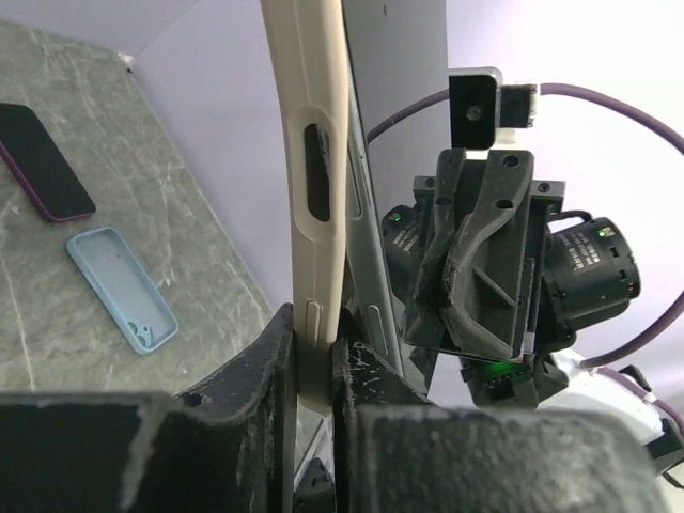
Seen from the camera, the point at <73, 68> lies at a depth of 645 millimeters.
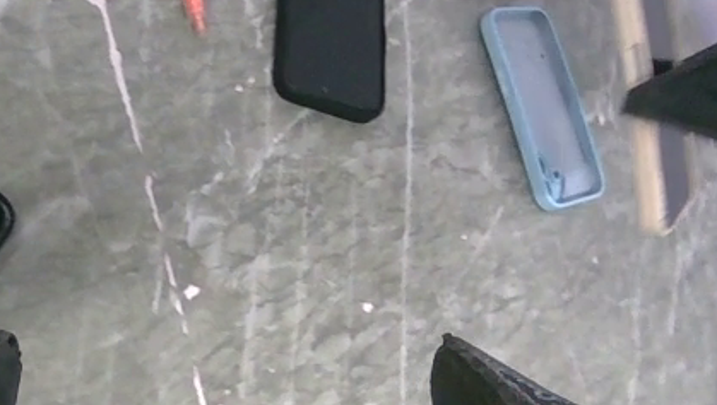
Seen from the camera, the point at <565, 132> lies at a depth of 590 millimeters.
